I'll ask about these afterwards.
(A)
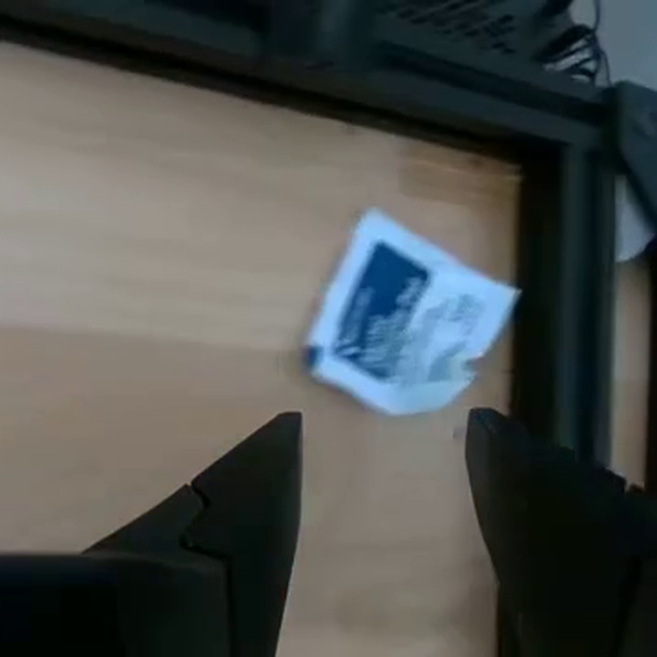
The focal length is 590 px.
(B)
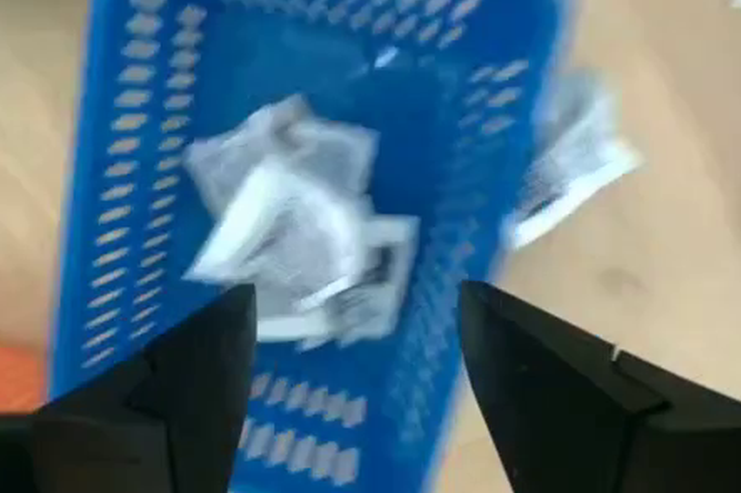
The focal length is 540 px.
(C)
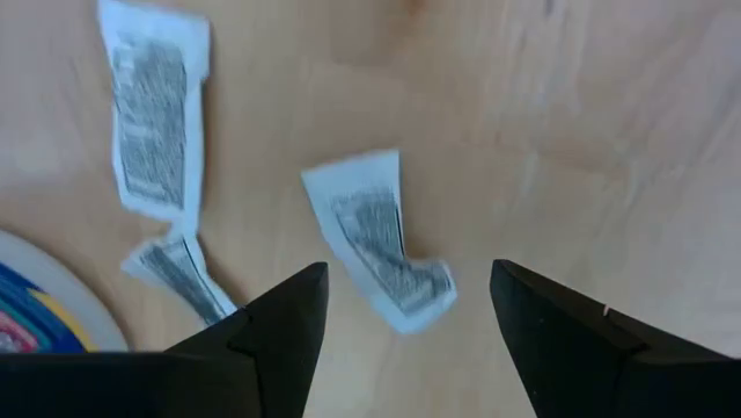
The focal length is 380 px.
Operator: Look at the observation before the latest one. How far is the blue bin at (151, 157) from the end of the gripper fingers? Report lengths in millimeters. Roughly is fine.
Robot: Approximately 93 millimeters
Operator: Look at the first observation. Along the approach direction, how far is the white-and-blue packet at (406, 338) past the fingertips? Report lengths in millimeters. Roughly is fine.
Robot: Approximately 51 millimeters
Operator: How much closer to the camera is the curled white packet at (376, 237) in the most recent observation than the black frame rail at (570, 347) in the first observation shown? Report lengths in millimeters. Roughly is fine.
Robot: 44 millimeters
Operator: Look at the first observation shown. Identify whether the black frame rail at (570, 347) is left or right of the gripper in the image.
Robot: Right
